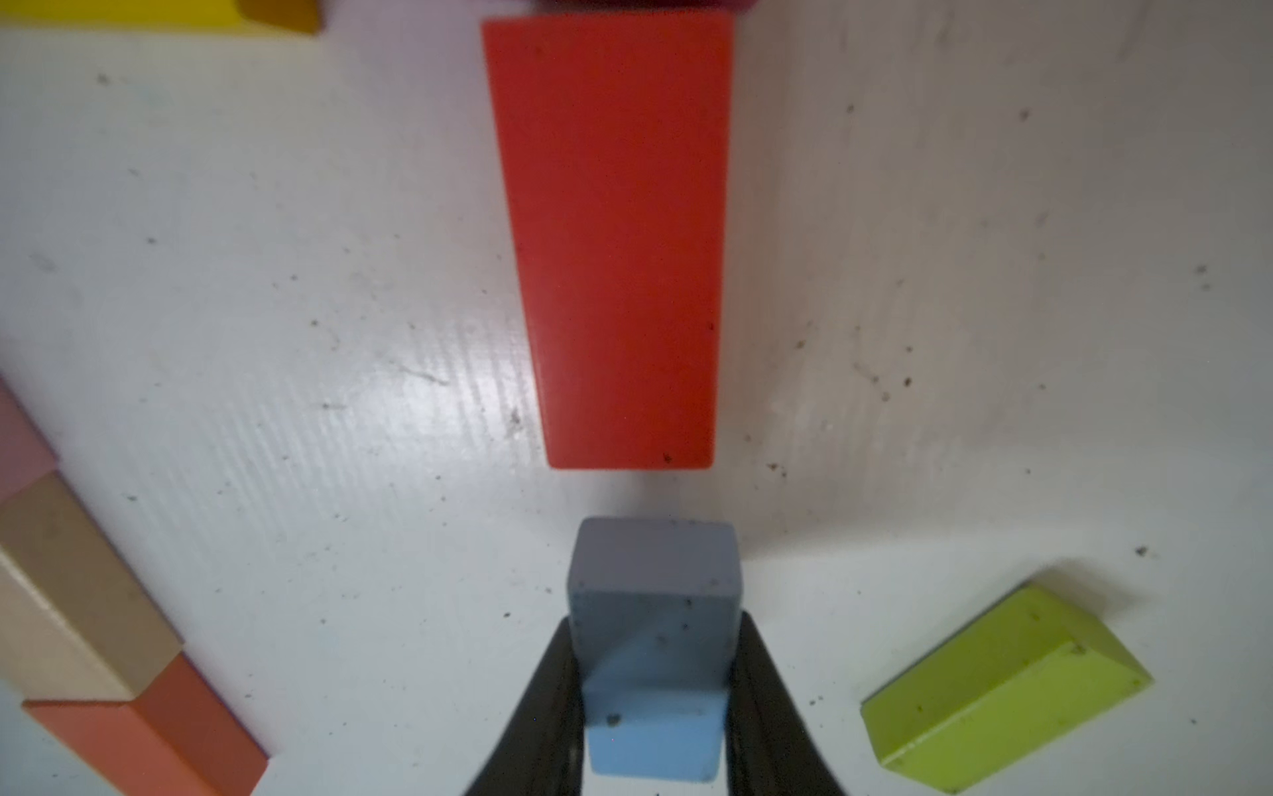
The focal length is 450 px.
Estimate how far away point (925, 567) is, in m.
0.114
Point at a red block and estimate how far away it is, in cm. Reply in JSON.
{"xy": [607, 87], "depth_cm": 5.8}
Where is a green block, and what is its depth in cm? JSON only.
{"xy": [1036, 667], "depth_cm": 10.4}
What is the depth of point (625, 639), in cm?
8.3
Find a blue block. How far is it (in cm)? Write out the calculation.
Location: (656, 573)
Endpoints: (572, 644), (735, 653)
Size in the image = √((735 - 572)² + (653 - 644)²) = 163 px
Physical size ≈ 3.0 cm
Distance = focal length · physical size / size in the image = 450 · 3.0 / 163 = 8.3 cm
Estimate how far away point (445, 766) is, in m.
0.149
